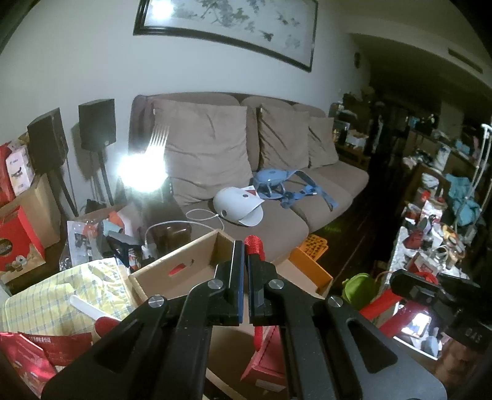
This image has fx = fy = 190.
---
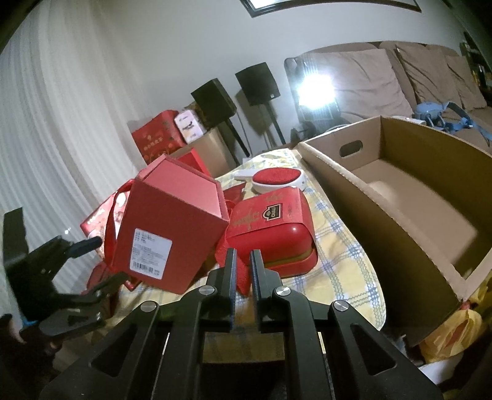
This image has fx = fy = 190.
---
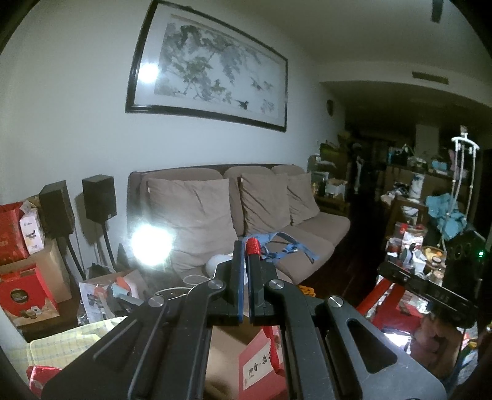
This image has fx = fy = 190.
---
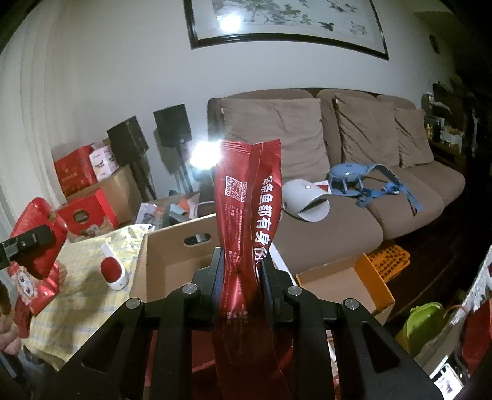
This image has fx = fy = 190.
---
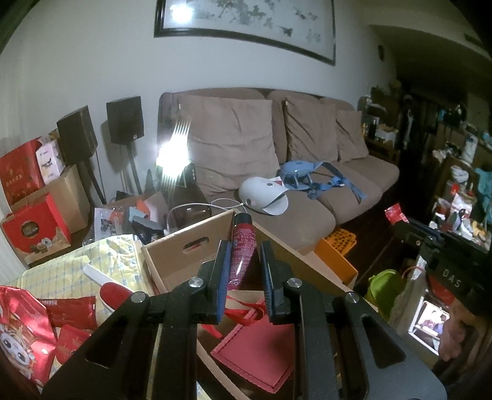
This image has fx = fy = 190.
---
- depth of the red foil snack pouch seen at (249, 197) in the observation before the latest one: 142mm.
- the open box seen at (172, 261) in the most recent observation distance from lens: 394mm.
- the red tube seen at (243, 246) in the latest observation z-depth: 117mm.
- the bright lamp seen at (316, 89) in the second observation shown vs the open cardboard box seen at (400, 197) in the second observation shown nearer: The open cardboard box.
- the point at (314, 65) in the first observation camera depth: 1575mm.
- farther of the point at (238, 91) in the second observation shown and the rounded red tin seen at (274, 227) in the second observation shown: The point at (238, 91) in the second observation shown.
